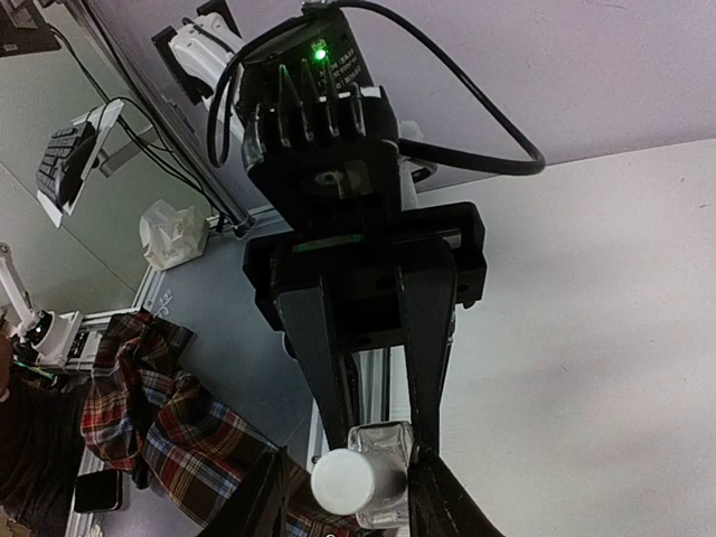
In this picture, how far from the camera is the cap located at 341,481?
Answer: Maybe 0.077m.
Nearer to camera: the point at 73,172, or the point at 235,309?
Answer: The point at 73,172 is nearer.
Please determine whether the point at 530,460 is closer to the camera than the point at 251,218. Answer yes or no.
Answer: Yes
If I'm looking through this camera, how far away is the point at 384,58?
Answer: It's roughly 0.501m from the lens.
How far apart, point to point, are the point at 73,172 and the cap located at 341,481?
Answer: 0.531m
How far is the point at 518,22 from where the picture was taken?
Answer: Somewhere near 0.430m.
In this image, is the point at 166,260 over 0.55m away from the camera? Answer yes or no.
Answer: Yes
